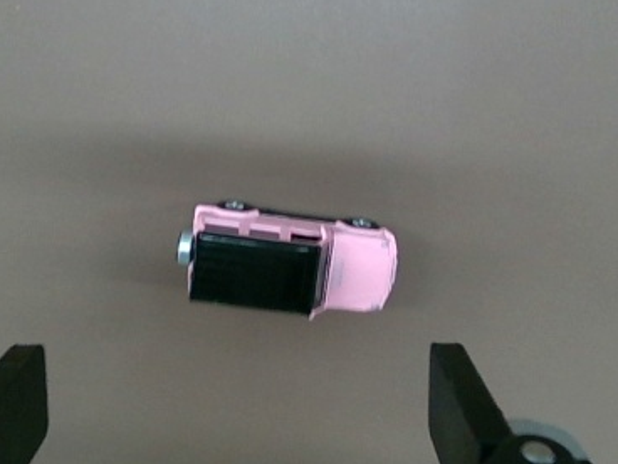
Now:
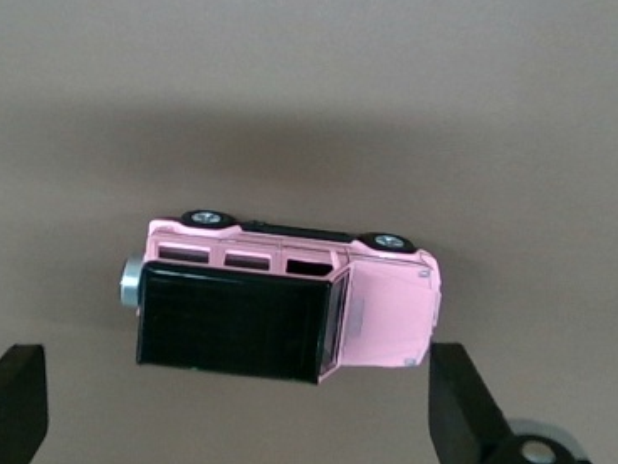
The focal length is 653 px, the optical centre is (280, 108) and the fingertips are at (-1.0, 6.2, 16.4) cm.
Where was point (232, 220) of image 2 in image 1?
[252, 207]
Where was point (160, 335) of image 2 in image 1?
[205, 281]
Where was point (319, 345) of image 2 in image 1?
[312, 292]
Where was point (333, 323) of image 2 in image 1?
[321, 277]
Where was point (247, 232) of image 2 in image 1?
[263, 215]
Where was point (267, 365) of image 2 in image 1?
[278, 303]
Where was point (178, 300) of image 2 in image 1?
[219, 257]
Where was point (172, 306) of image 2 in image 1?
[214, 262]
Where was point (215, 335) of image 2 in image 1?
[243, 281]
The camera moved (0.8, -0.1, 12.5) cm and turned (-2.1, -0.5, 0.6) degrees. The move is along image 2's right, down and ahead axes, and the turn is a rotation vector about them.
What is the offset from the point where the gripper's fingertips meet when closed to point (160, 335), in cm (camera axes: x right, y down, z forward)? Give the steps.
Same point in image 1: (205, 281)
Lens distortion: small
Corrected for the turn = (205, 281) rotated by (2.1, 0.5, -0.6) degrees = (213, 256)
Shift in y = 256 - 335 = -79 px
Pixels from centre = 256 - 108 = 148 px
Depth = (focal length * move down - pixels from centre * move ahead) / shift = (653 * (-0.1) - 148 * 12.5) / (-79) = (-65.3 - 1850) / (-79) = -1915.3 / (-79) = 24.2 cm
Right of the camera = (x - centre x) * depth / focal length = (160 - 280) * 24.2 / 653 = -4.4 cm
Down from the camera = (y - centre y) * depth / focal length = (335 - 108) * 24.2 / 653 = 8.4 cm
From the fingertips = (right, down, depth) - fingertips = (-4.4, 8.4, 24.2) - (-1.0, 6.2, 16.4) = (-3.4, 2.2, 7.8) cm
Would closing now pinch that exact spot? no
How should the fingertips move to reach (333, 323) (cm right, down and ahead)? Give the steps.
Same point in image 1: (321, 277)
Lens distortion: small
Corrected for the turn = (321, 277) rotated by (2.1, 0.5, -0.6) degrees = (328, 251)
Shift in y = 251 - 323 = -72 px
Pixels from centre = 251 - 108 = 143 px
Depth = (focal length * move down - pixels from centre * move ahead) / shift = (653 * (-0.1) - 143 * 12.5) / (-72) = (-65.3 - 1787.5) / (-72) = -1852.8 / (-72) = 25.7 cm
Right of the camera = (x - centre x) * depth / focal length = (333 - 280) * 25.7 / 653 = 2.1 cm
Down from the camera = (y - centre y) * depth / focal length = (323 - 108) * 25.7 / 653 = 8.5 cm
From the fingertips = (right, down, depth) - fingertips = (2.1, 8.5, 25.7) - (-1.0, 6.2, 16.4) = (3.1, 2.3, 9.3) cm
Would closing now pinch that exact spot? no
